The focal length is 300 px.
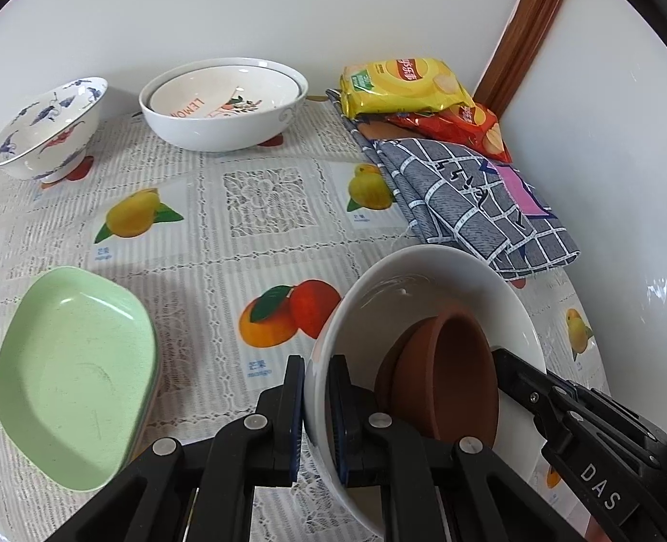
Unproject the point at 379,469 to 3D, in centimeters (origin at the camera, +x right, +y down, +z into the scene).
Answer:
(1.2, 5.0, 6.2)

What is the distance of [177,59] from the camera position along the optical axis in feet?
0.969

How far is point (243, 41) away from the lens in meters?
0.314

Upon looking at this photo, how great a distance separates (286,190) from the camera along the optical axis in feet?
0.930

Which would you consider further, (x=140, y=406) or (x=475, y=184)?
(x=475, y=184)

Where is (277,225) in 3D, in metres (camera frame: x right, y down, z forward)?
(-0.049, -0.041, 0.261)

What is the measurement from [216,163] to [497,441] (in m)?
0.338

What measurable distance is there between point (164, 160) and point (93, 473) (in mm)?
309

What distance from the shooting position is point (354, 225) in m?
0.283

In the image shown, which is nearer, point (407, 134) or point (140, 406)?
point (140, 406)

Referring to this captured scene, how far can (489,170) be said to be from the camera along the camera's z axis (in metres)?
0.336

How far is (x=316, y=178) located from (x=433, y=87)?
0.723 feet

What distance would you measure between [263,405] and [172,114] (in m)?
0.359

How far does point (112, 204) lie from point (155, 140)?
118mm

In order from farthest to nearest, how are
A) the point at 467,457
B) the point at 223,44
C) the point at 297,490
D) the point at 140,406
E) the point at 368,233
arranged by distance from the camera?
the point at 223,44 → the point at 368,233 → the point at 297,490 → the point at 140,406 → the point at 467,457

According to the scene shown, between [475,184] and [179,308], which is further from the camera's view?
[475,184]

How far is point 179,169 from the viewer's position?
27.2cm

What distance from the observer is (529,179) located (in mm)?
495

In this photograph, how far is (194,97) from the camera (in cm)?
31.5

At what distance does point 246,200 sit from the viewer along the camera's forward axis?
267mm

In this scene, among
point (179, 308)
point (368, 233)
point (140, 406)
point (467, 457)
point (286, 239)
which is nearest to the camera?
point (467, 457)

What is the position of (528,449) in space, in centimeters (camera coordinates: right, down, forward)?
(9.5, 8.2, 9.8)

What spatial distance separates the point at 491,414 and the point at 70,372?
0.265 meters
